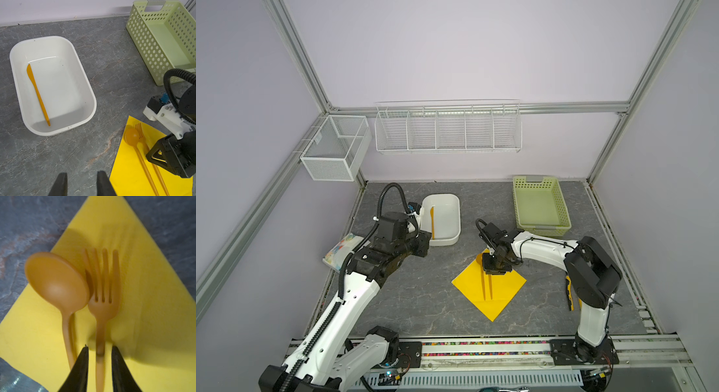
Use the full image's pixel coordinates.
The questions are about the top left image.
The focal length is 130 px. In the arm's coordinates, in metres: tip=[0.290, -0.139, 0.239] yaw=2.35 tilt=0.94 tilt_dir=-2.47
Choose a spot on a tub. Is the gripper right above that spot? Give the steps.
Tub: pixel (62, 81)
Going straight down, the gripper lands at: (63, 178)
Offset right in the image ≈ -0.016 m
Offset up in the image ≈ 0.235 m
Image right, in the arm's axes = (cos(yaw), sin(yaw)) = (cos(2.35), sin(2.35)) = (-0.703, 0.711)
Image up, in the arm's axes = (-sin(yaw), cos(yaw)) = (-0.711, -0.703)
Move = offset right × image right + offset up × image up = -0.016 × (-0.703, 0.711) + 0.235 × (-0.711, -0.703) = (-0.156, -0.177) m
Goal = tip + move = (0.290, -0.139) + (-0.156, -0.177) = (0.134, -0.316) m
Length of the move = √((-0.156)² + (-0.177)²) = 0.236 m
Lined up (within 0.02 m)? 0.236 ≥ 0.02, so no
